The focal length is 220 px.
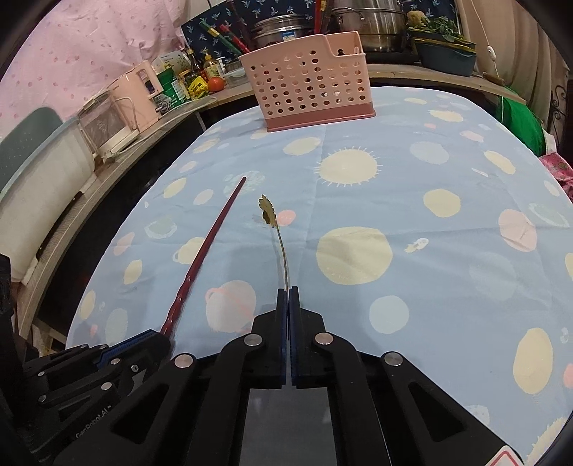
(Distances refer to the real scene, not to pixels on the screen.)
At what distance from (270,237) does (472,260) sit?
160 millimetres

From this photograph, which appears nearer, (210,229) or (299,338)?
(299,338)

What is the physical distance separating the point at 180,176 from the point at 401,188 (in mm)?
334

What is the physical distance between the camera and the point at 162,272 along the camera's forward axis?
19.5 cm

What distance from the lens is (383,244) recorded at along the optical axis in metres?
0.148

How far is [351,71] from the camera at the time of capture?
0.795 feet

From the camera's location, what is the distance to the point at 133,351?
10.5cm

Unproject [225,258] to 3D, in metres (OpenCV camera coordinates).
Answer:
(-0.053, 0.015, 0.183)

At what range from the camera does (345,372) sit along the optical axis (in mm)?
60

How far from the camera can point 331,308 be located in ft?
0.428

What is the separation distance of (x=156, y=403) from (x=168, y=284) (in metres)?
0.152

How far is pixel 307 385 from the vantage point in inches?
2.60

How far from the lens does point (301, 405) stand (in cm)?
9.6

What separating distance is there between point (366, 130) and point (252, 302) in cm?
25.7

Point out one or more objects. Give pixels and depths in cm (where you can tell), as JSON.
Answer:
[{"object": "pink appliance", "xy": [132, 96]}, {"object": "flower-shaped bowl", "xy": [268, 212], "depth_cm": 19.1}]

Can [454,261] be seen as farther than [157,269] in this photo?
No

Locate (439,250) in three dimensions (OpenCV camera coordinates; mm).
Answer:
(106, 7, 129)

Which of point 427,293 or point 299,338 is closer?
point 299,338
